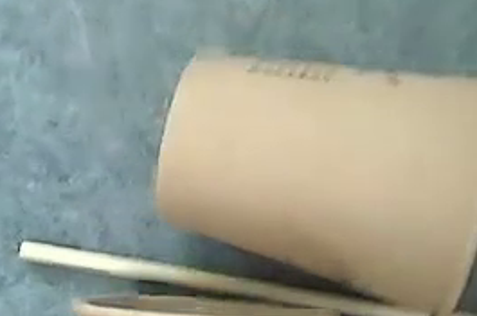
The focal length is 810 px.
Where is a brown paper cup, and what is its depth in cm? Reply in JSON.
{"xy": [350, 175], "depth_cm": 20.2}
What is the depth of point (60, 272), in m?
0.264
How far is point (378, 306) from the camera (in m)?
0.254
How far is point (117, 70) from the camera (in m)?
0.272
